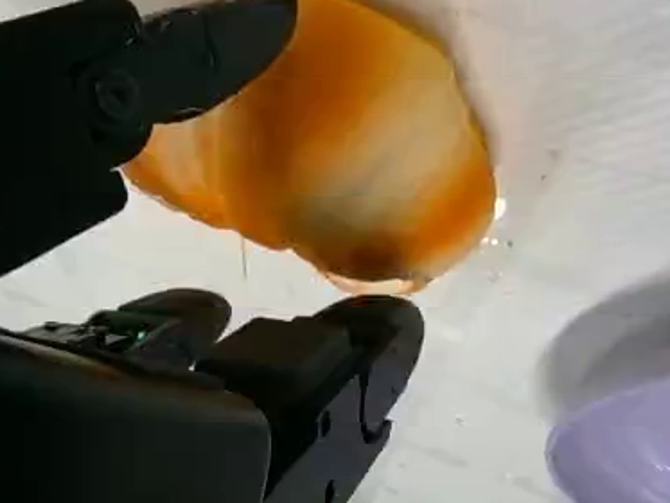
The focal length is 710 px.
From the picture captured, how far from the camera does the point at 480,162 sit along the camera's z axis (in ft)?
0.565

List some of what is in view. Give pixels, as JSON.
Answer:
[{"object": "loaf", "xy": [338, 162]}]

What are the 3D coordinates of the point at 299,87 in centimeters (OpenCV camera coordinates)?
(-0.8, -3.6, 15.3)

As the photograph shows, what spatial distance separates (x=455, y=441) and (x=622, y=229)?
0.568 ft

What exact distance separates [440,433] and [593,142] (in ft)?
0.639

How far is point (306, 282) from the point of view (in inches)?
10.22

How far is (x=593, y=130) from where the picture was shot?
0.167m

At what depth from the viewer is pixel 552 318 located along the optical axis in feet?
0.755

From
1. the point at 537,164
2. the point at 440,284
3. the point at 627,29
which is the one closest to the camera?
the point at 627,29

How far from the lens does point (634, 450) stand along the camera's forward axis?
0.863 feet

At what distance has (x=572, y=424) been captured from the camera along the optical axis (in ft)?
0.769

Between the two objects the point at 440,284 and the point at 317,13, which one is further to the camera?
the point at 440,284

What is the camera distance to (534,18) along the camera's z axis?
0.151m

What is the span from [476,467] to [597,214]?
20.0 centimetres

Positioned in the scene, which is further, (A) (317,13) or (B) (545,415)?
(B) (545,415)

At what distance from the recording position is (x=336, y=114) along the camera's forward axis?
0.154m

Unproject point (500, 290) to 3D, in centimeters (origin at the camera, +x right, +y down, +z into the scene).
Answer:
(5.2, 1.2, 22.7)

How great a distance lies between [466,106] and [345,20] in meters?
0.036
